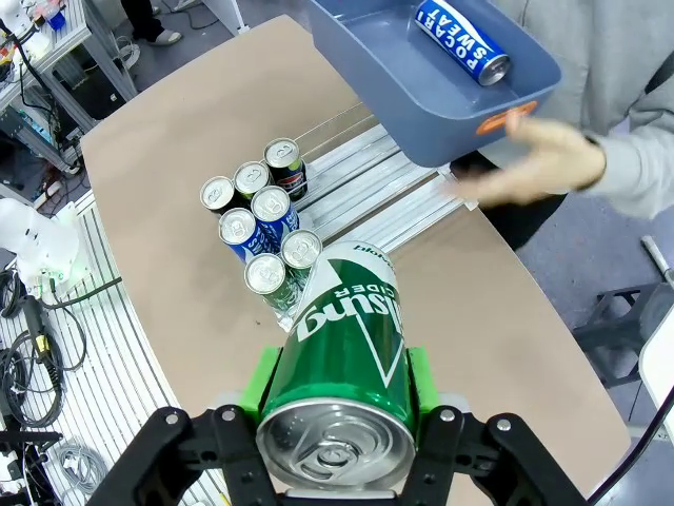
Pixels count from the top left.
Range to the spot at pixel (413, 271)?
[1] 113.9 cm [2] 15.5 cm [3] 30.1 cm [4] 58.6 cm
4
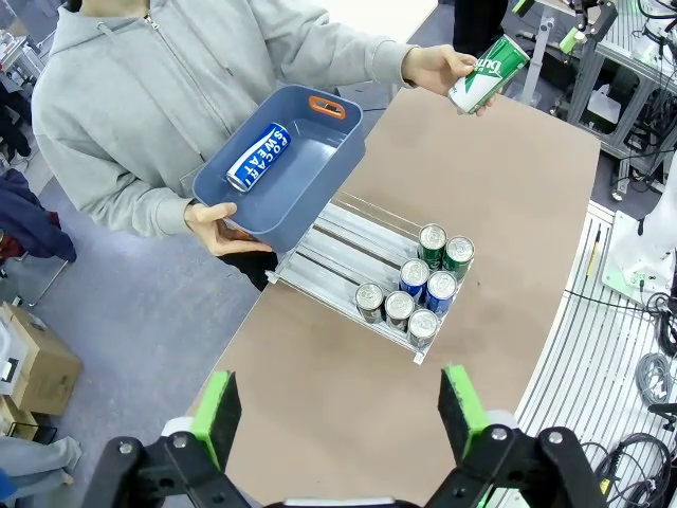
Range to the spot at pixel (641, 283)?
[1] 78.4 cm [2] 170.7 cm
1
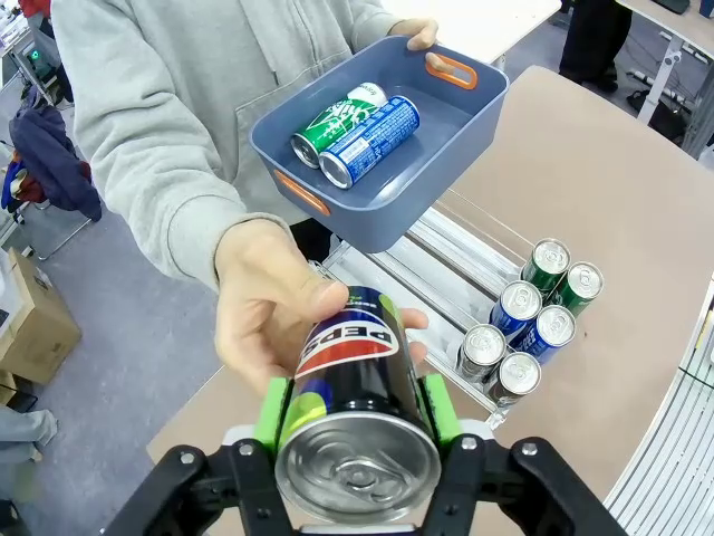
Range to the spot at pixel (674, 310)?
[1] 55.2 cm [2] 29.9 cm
1
